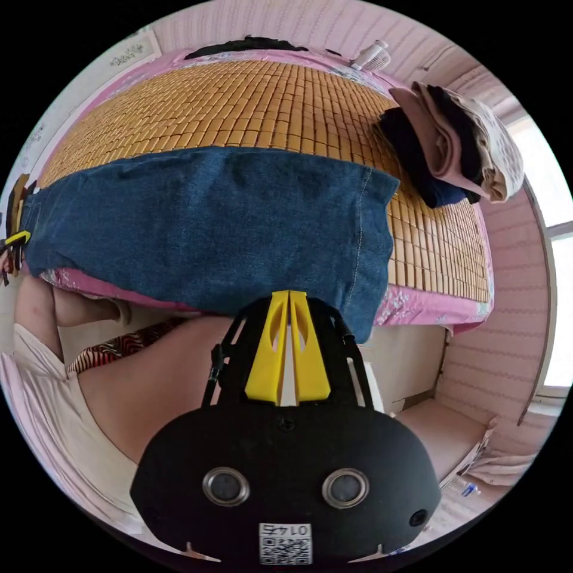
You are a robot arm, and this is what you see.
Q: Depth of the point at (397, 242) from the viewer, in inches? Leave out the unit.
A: 8.7
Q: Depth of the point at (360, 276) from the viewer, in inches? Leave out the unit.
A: 7.9
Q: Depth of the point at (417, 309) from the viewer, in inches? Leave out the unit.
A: 9.4
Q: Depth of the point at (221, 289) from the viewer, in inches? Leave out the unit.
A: 6.9
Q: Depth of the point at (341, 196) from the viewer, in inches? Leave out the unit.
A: 7.4
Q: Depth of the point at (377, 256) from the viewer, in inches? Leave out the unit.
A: 7.9
